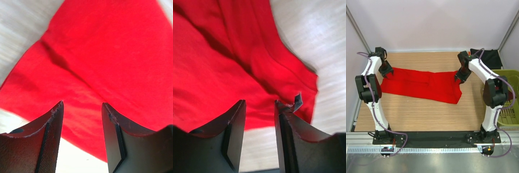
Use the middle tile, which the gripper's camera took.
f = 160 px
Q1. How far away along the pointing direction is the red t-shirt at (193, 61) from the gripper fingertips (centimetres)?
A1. 8.8cm in the pointing direction.

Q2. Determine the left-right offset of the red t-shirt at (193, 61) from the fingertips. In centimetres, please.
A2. Should be 9.7cm to the left.

